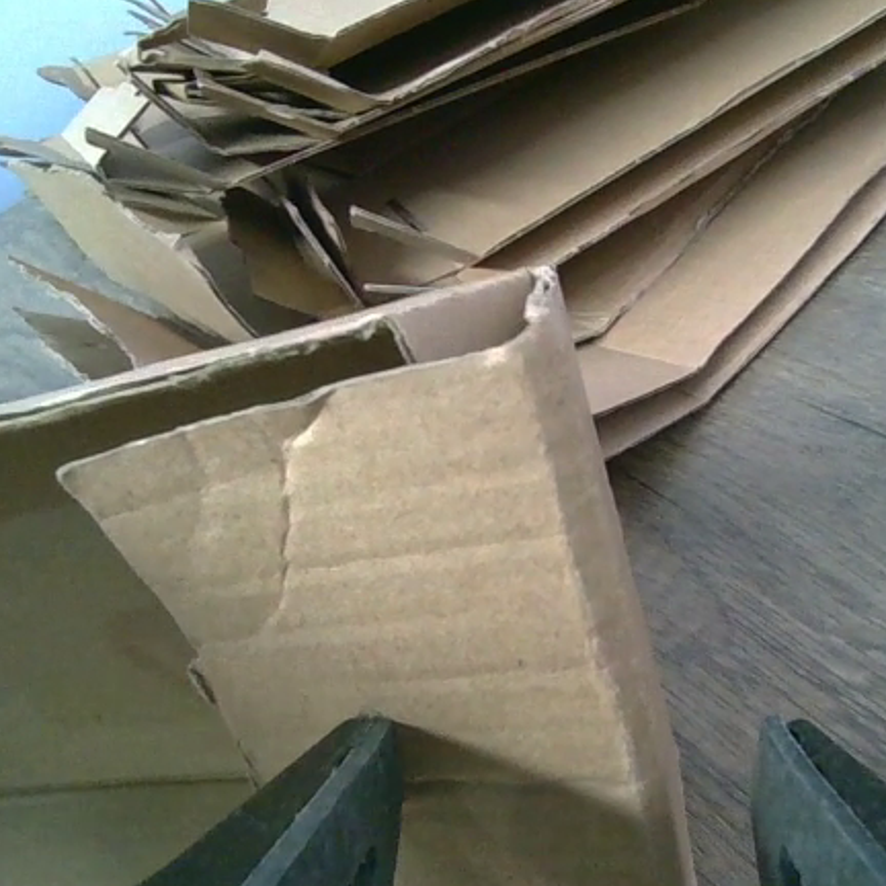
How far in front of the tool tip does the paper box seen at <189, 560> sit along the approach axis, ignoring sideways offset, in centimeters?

0.6 cm

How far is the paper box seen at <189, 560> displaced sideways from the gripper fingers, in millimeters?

left: 44 mm

